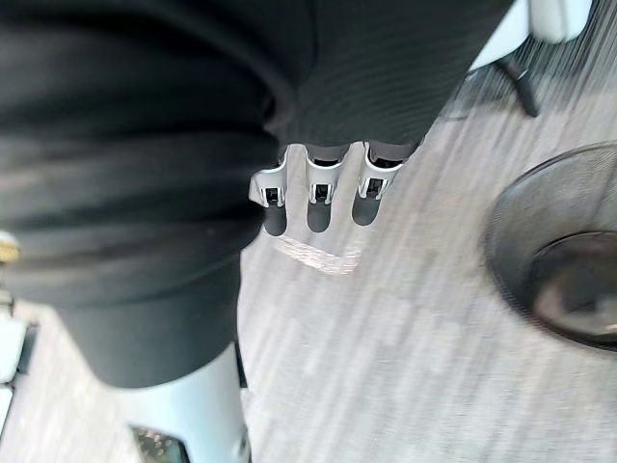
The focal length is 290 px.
For the spot at x=509, y=350 versus the spot at x=430, y=324, closer to the camera is the spot at x=509, y=350.
Between the spot at x=524, y=388 and the spot at x=254, y=327, the lens is nearest to the spot at x=524, y=388.
Measured point to point, the spot at x=254, y=327 and the spot at x=430, y=324 are 51.9 cm apart.
In this image, the depth of the spot at x=295, y=108 is roughly 6.2 cm.
The depth of the spot at x=290, y=421 is 72.9 cm.
The distance separating the spot at x=385, y=210 and the spot at x=290, y=421 is roughly 57.1 cm.
The distance from the camera to the spot at x=385, y=210 is 68.7 cm.
